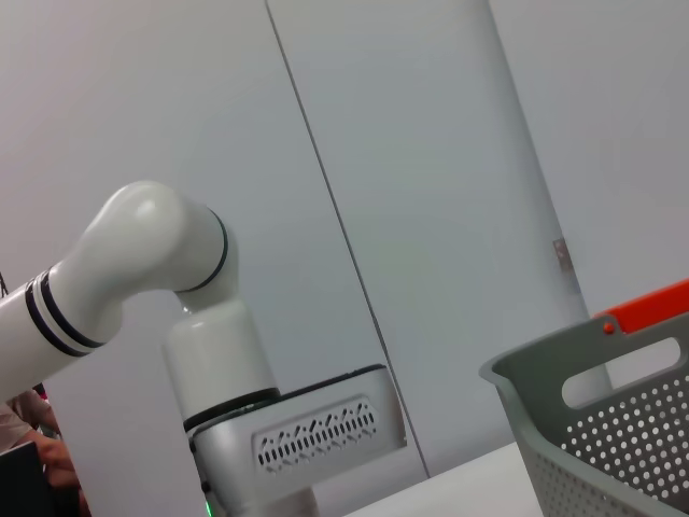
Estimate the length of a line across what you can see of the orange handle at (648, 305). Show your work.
True span ≈ 2.4 cm
Opposite edges: (645, 295), (656, 323)
Apparent span = √((656 - 645)² + (323 - 295)²) = 30 px
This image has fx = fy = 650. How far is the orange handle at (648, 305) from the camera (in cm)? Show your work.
Depth = focal length · true span / apparent span = 650 · 2.4 / 30 = 52.0 cm
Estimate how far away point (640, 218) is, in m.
0.719
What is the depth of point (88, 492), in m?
0.780
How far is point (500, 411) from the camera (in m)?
0.857
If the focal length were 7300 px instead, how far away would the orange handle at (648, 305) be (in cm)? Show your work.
Depth = focal length · true span / apparent span = 7300 · 2.4 / 30 = 584.0 cm
